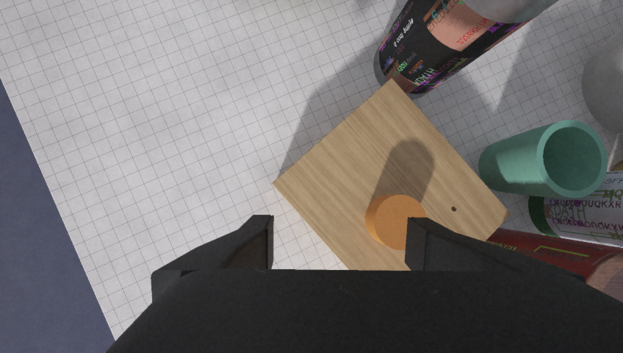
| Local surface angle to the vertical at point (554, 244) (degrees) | 0 |
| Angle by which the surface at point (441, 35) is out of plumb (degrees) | 0 |
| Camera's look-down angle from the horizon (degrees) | 84 |
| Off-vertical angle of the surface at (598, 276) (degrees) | 44 |
